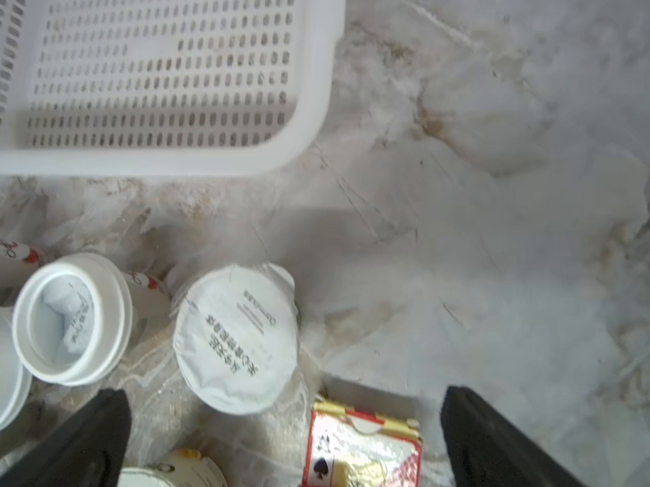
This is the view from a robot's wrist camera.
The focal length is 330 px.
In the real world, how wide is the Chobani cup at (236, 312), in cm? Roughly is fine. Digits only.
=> 7
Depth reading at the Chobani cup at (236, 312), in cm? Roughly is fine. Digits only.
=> 18
